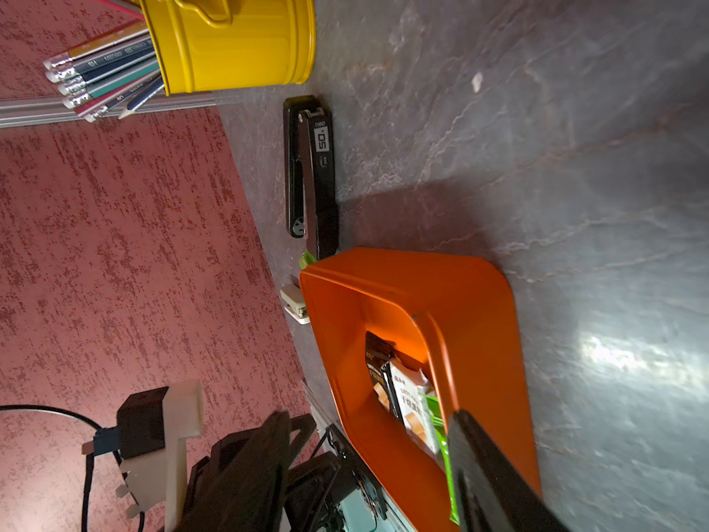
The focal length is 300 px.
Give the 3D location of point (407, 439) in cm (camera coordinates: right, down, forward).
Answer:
(5.5, 16.5, 30.6)

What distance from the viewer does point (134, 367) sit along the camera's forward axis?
2.254 ft

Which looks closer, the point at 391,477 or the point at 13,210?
the point at 391,477

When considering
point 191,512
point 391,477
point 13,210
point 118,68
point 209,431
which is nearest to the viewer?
point 191,512

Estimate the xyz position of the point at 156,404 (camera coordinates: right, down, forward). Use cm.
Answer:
(-13.1, 8.6, 20.5)

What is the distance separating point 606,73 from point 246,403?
2.918 ft

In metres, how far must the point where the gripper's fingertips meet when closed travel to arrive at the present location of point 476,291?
0.087

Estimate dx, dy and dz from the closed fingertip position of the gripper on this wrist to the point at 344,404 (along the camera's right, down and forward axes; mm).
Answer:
(-15, 89, 228)

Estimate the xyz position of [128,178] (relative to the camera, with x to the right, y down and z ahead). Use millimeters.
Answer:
(-491, -177, 664)

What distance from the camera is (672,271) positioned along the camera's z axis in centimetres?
9.8

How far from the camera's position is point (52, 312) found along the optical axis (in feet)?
2.046

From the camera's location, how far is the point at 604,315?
0.121m

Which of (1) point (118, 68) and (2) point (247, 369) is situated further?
(2) point (247, 369)

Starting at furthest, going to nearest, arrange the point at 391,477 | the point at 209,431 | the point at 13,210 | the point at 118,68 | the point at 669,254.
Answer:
the point at 209,431
the point at 13,210
the point at 391,477
the point at 118,68
the point at 669,254

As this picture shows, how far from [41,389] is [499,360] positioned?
0.864 metres

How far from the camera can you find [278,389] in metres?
0.837

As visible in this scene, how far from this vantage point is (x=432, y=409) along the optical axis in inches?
9.18

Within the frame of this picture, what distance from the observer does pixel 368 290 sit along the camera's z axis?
6.76 inches

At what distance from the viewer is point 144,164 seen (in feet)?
2.215

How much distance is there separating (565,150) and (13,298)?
891 mm

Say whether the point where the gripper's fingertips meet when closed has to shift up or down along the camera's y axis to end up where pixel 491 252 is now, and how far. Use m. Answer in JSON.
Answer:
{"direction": "up", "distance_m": 0.056}

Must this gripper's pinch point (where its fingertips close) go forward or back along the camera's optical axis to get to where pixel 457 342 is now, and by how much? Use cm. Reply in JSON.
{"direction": "forward", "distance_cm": 3.9}

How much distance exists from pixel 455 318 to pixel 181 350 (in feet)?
2.500

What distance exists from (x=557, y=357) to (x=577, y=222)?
6.6 centimetres

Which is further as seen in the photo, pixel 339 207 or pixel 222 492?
pixel 339 207

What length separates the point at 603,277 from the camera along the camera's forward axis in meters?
0.116

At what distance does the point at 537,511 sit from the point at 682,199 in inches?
3.87
